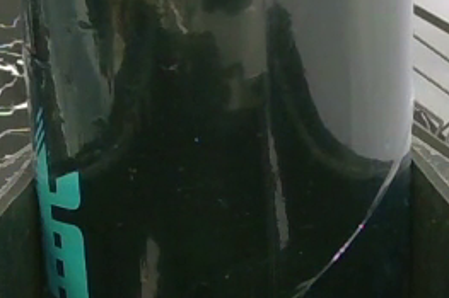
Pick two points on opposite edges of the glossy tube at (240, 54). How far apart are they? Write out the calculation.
True size ≈ 6.2 cm
Edge pixels: (28, 54), (408, 54)
Apparent size = 408 - 28 = 380 px
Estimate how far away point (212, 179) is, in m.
0.096
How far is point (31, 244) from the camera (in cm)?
11.4
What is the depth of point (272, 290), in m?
0.099
